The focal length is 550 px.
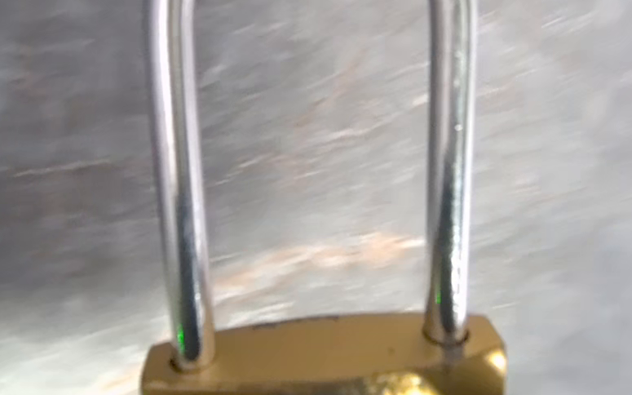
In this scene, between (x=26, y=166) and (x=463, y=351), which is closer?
(x=463, y=351)

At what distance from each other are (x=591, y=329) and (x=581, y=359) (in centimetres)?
1.8

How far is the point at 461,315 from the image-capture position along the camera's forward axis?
90 mm

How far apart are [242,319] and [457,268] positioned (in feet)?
0.28

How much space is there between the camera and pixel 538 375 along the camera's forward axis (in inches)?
11.41

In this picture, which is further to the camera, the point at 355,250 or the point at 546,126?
the point at 546,126

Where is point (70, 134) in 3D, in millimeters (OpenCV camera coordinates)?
(-52, -13, 117)

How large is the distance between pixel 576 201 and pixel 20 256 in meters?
0.26

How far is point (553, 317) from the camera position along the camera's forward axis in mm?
292

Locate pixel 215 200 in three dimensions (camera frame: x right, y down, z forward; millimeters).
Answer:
(-26, 0, 144)

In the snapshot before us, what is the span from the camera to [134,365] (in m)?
0.14

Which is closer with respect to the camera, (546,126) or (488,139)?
(488,139)

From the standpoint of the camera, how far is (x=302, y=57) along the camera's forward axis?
152 mm

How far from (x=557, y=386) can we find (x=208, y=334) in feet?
0.90

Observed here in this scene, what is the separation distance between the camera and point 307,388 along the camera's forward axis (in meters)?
0.08

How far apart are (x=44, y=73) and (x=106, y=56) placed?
0.52 inches

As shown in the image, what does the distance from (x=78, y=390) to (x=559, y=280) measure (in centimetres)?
23.8

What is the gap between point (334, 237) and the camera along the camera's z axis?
174 mm

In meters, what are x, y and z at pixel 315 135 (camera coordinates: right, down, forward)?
(0.000, -0.018, 0.161)

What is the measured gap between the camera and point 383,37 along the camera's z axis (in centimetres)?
17.2

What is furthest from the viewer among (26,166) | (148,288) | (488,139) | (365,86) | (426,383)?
(488,139)

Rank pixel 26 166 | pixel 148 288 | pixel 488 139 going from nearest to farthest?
1. pixel 26 166
2. pixel 148 288
3. pixel 488 139

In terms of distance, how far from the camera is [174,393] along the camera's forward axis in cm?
8.3
